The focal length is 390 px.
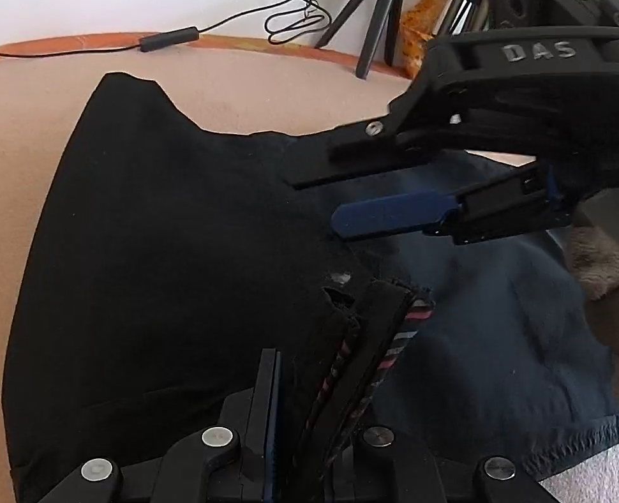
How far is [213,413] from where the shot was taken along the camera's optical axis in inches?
5.12

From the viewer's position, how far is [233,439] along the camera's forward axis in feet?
0.243

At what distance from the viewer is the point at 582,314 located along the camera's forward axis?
212 millimetres

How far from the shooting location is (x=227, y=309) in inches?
6.25

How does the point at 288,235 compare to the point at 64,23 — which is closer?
the point at 288,235

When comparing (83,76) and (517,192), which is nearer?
(517,192)

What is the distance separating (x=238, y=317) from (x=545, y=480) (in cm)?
16.7

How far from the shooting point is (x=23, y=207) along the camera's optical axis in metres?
0.180

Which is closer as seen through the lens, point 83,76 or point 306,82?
point 83,76

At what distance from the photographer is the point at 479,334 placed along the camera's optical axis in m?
0.189

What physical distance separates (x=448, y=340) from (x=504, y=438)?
0.185 feet

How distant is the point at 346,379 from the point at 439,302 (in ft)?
0.472

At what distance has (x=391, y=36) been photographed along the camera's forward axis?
1.675 feet

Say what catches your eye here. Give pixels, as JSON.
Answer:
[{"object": "black cable", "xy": [171, 39]}]

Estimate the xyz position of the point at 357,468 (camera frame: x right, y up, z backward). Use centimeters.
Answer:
(1.0, -4.5, -7.3)

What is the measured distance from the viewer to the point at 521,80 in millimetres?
82

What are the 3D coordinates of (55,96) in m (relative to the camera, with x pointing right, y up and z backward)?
(-0.223, 0.139, -0.273)

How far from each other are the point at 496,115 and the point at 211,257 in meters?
0.128
